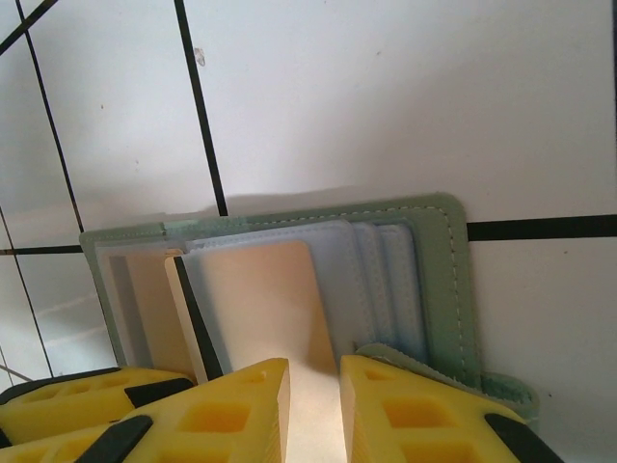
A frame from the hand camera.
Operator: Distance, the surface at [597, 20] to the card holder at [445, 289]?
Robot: I'd say 5.4 cm.
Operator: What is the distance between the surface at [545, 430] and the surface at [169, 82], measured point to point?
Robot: My estimate is 13.6 cm.
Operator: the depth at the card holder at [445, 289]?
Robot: Its depth is about 8.3 cm.
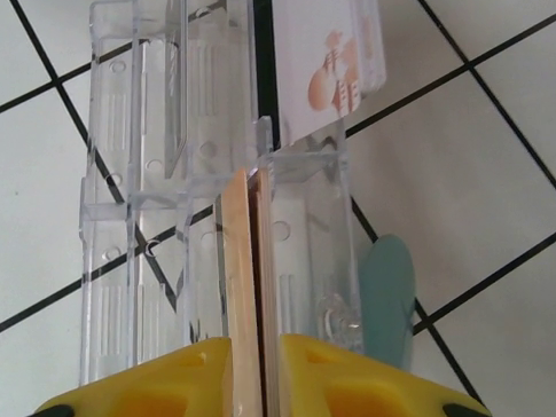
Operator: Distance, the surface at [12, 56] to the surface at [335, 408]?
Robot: I'd say 24.2 cm.
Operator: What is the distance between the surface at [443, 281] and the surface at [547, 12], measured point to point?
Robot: My estimate is 17.1 cm.
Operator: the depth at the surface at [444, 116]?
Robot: Its depth is about 24.6 cm.
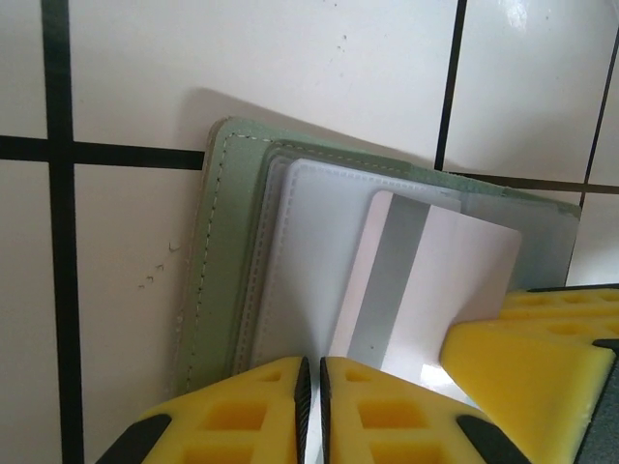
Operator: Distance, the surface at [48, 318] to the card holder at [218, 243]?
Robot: I'd say 3.5 cm.
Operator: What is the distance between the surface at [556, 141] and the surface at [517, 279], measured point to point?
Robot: My estimate is 5.7 cm.
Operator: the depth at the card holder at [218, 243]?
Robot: Its depth is about 8.2 cm.
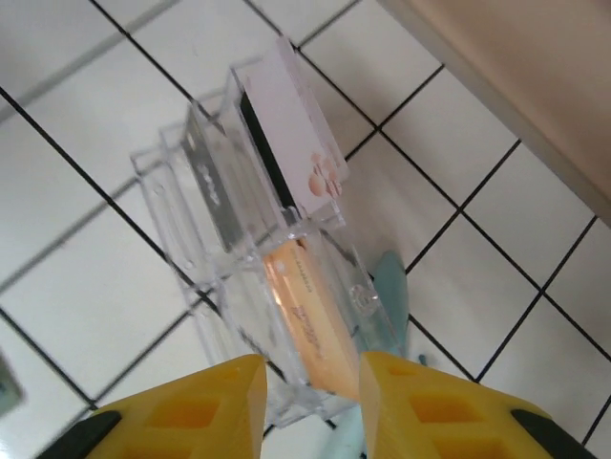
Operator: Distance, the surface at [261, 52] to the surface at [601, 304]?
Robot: I'd say 37.0 cm.
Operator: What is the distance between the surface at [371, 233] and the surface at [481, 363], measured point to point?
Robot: My estimate is 13.6 cm.
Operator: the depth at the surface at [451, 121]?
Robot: Its depth is about 33.9 cm.
